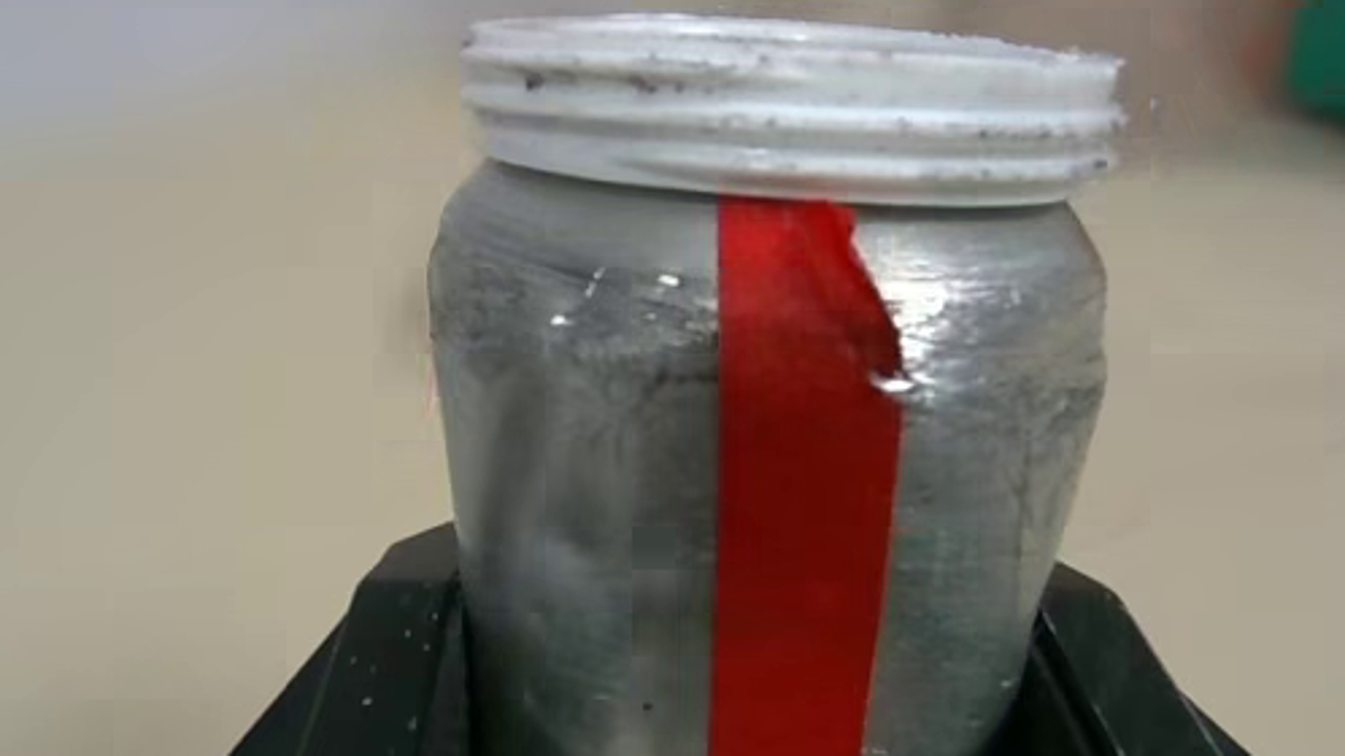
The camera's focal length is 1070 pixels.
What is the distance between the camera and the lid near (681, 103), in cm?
approximately 5.8 centimetres
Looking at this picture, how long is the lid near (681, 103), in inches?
approximately 1.5 inches
